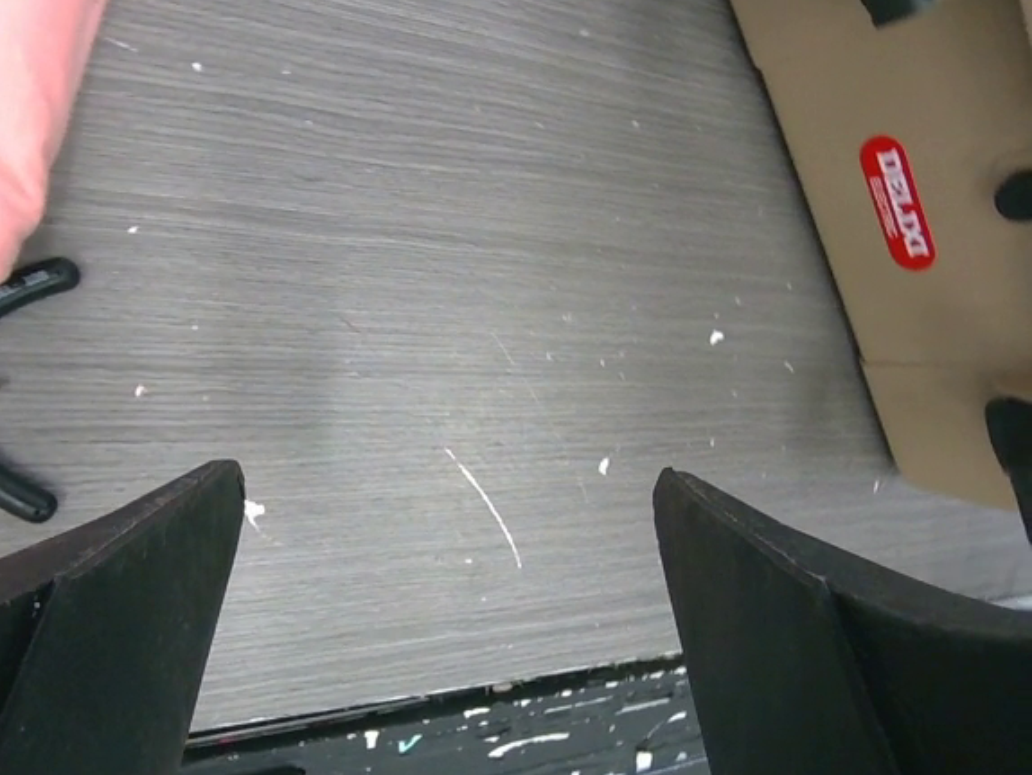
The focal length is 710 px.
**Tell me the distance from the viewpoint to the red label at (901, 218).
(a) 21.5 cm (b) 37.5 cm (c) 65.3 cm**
(b)

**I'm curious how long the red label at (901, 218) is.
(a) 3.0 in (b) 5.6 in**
(a)

